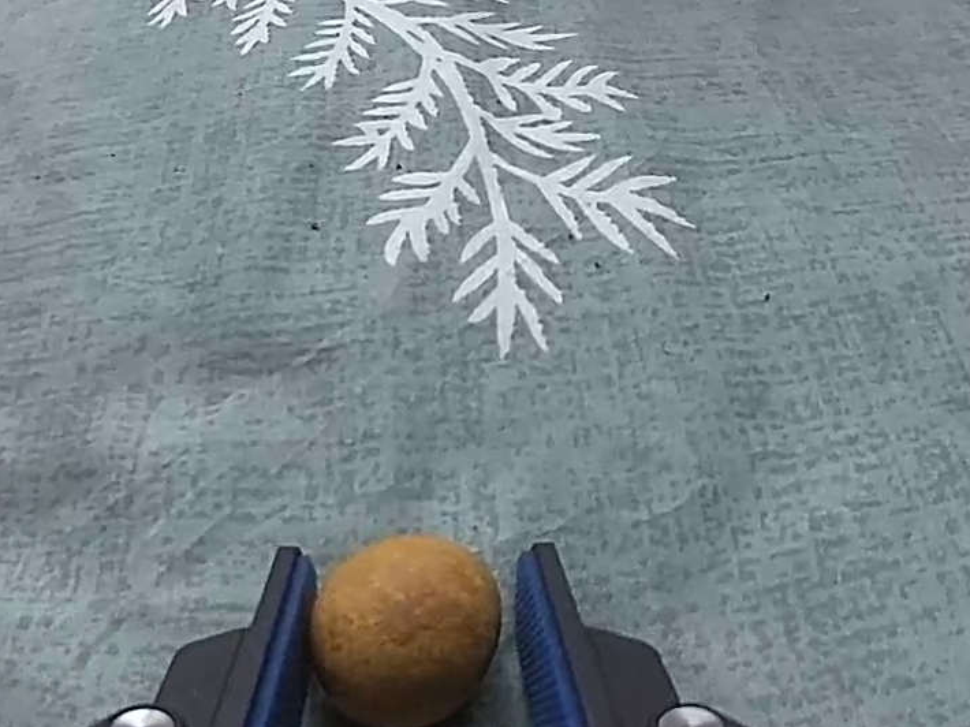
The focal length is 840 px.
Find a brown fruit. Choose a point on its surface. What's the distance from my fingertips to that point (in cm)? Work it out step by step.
Where the fingertips would meet: pixel (423, 587), depth ≈ 12.9 cm
Brown fruit: pixel (407, 633), depth ≈ 10.4 cm
Ahead = object depth - fingertip depth = 10.4 - 12.9 = -2.5 cm
Right of the fingertips ≈ -0.2 cm
Down from the fingertips ≈ -0.1 cm
Distance = sqrt(ahead^2 + right^2 + down^2) = sqrt((-2.5)^2 + (-0.2)^2 + (-0.1)^2) = 2.5 cm
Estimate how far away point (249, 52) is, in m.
0.229
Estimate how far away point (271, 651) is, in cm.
9.8
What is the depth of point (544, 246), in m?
0.170
